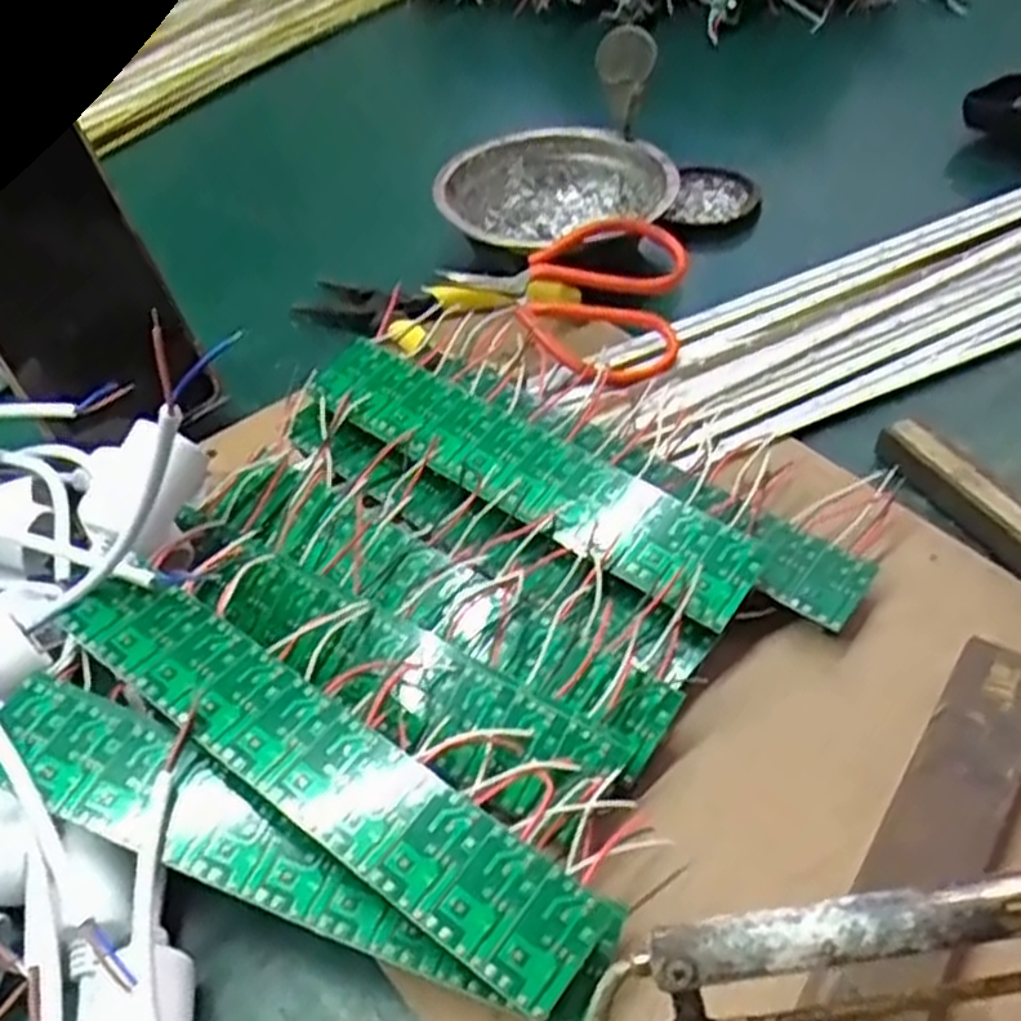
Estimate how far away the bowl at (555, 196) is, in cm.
54.7
